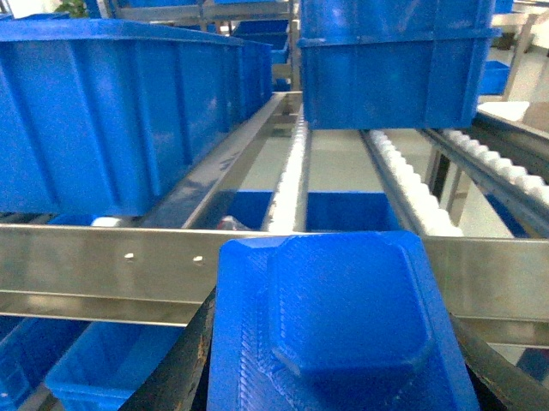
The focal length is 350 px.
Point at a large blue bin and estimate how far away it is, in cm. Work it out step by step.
Pixel: (115, 104)
Edge pixels: (124, 21), (124, 214)
Apparent size = 214 - 21 = 193 px
True size: about 17.0 cm
Depth = focal length * true size / apparent size = 350 * 17.0 / 193 = 30.8 cm
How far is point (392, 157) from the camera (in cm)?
52.8
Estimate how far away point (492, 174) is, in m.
0.493
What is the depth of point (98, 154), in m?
0.306
